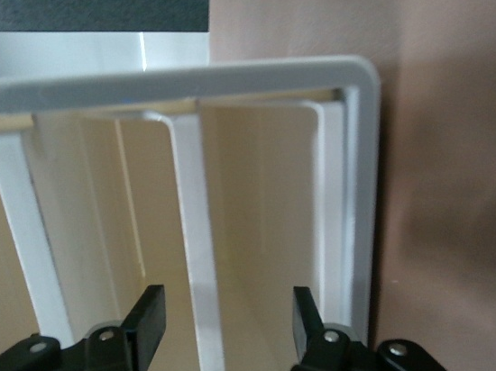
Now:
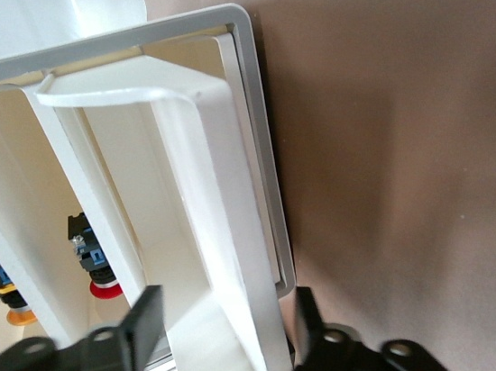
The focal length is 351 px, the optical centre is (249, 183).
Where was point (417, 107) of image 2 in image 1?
out of view
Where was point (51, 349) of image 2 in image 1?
on the gripper
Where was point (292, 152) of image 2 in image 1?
[410, 309]
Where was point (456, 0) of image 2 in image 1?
out of view
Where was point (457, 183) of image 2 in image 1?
out of view
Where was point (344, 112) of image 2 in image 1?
out of view
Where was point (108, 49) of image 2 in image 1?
[142, 96]
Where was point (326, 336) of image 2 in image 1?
on the gripper
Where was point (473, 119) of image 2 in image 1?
out of view
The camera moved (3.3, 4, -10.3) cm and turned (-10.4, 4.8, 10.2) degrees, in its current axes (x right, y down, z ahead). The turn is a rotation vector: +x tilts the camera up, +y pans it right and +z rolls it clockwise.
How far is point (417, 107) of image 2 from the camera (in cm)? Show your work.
Match in image 1: out of view, so can't triangulate
Depth by eye ≈ 15.0 cm
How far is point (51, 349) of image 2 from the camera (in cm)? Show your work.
Match in image 1: it moves with the camera, so can't triangulate
Depth by eye ≈ 10.7 cm
